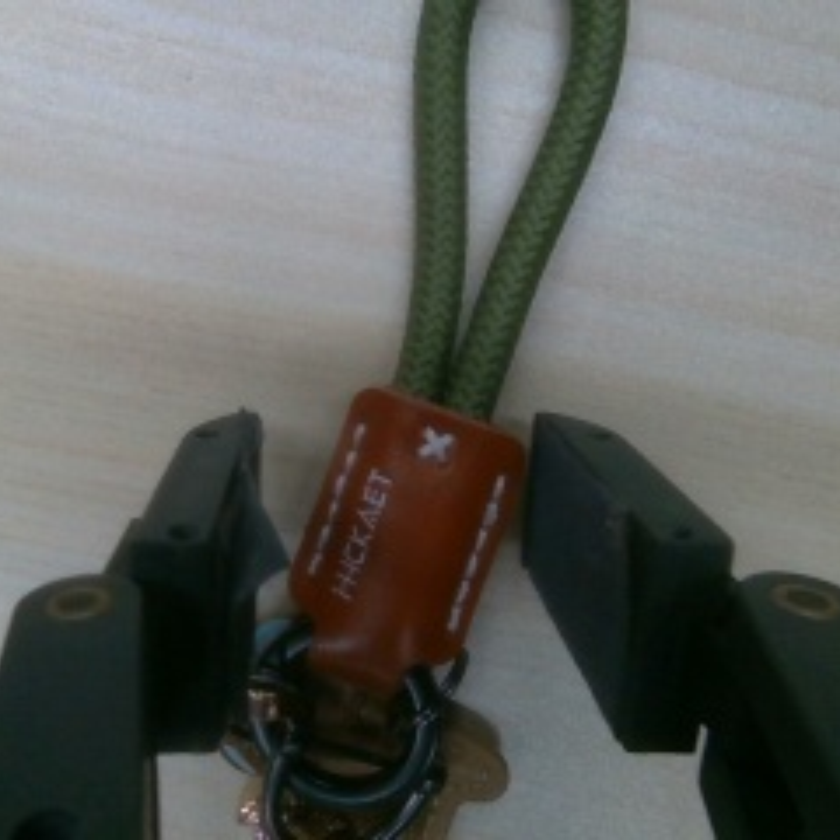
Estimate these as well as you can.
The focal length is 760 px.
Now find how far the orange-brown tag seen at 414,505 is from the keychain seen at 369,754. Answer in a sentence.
The direct distance between the keychain seen at 369,754 and the orange-brown tag seen at 414,505 works out to 1.3 inches.

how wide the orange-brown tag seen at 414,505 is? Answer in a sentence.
To grasp the orange-brown tag seen at 414,505, the gripper must open about 0.9 inches.

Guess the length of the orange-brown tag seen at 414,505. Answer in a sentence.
The object referred to as the orange-brown tag seen at 414,505 is roughly 1.3 inches long.

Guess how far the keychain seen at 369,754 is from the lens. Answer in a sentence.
The keychain seen at 369,754 sits 3.7 inches from the camera.

